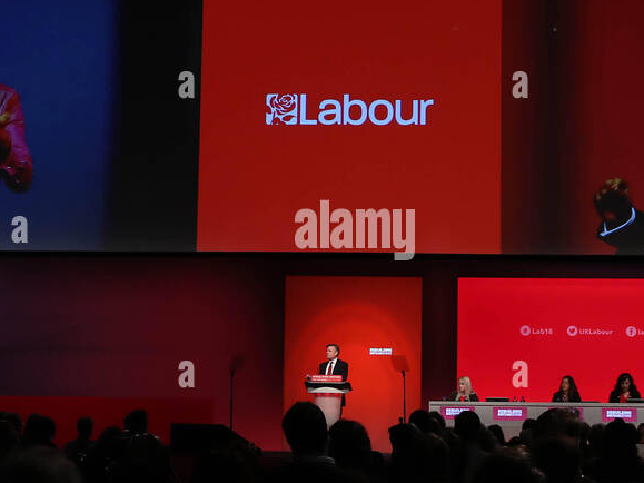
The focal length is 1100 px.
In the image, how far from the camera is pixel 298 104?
10230 mm

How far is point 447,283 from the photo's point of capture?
1223 cm

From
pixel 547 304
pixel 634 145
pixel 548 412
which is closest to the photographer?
pixel 548 412

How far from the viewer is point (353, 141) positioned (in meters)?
10.1

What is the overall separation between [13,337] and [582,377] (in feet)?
20.6

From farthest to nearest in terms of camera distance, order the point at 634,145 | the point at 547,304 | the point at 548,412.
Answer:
the point at 547,304, the point at 634,145, the point at 548,412

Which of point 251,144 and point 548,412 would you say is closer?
point 548,412

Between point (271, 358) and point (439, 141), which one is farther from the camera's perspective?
point (271, 358)

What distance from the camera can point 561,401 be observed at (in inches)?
403

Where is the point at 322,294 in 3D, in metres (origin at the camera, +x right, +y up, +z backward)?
(0.00, -0.60, -12.41)

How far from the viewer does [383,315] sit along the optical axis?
12.3 metres

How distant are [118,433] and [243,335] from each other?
6.17m

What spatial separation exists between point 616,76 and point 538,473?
25.5ft

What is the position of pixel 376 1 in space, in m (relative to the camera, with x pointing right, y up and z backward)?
(0.51, 2.21, -10.24)

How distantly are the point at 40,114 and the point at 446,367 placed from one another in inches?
201

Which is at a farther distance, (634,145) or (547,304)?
(547,304)

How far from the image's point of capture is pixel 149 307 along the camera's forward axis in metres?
12.4

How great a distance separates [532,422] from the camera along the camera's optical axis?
6.01 meters

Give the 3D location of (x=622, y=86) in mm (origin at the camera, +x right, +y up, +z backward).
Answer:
(2748, 1417, -10037)

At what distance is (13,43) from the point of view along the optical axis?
10.5 meters

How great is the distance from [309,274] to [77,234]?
302 centimetres

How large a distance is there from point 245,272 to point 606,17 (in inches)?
191

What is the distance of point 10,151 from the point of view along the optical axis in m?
10.5
